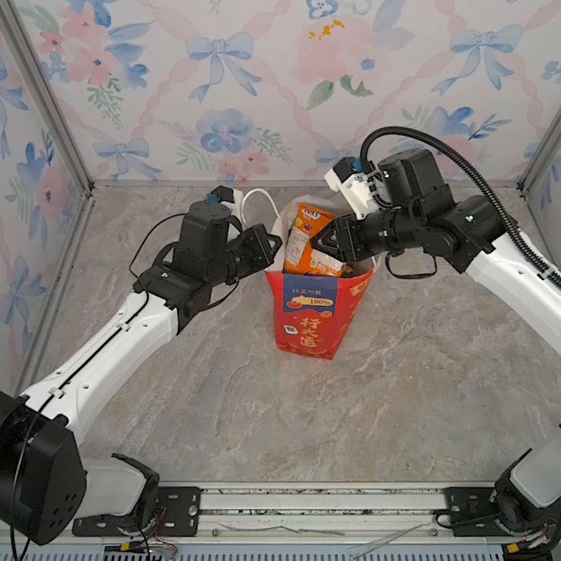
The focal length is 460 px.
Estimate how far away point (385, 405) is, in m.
0.872
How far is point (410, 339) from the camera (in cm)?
95.3
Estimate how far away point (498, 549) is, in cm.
72.8
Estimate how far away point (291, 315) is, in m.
0.807
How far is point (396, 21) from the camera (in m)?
0.939
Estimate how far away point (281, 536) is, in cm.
73.8
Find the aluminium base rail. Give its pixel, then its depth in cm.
(250, 531), 74.1 cm
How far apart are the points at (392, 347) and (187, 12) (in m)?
0.793
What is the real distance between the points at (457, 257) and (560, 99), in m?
0.770
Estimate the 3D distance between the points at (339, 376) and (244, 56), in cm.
69.7
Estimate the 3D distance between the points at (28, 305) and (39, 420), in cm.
66.5
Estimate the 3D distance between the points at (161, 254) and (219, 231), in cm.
8.7
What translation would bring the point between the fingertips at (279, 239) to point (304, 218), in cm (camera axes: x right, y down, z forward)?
4.3, -3.5, -0.7
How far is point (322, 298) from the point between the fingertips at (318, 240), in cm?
9.9
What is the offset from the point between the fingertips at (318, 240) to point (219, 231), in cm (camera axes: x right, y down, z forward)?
-14.1, -1.4, -12.1
